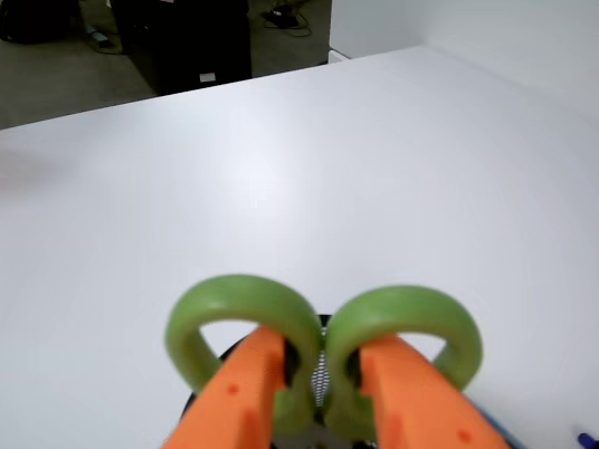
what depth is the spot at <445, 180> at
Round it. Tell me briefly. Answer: The spot at <445, 180> is at a depth of 38 centimeters.
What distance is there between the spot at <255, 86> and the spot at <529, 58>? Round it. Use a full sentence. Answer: A straight line from the spot at <255, 86> to the spot at <529, 58> would be 38 centimeters long.
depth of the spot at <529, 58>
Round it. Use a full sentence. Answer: The camera is separated from the spot at <529, 58> by 52 centimeters.
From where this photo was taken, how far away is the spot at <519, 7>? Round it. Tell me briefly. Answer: The depth of the spot at <519, 7> is 51 centimeters.
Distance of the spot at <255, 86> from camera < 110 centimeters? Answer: yes
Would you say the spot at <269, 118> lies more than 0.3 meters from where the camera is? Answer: yes
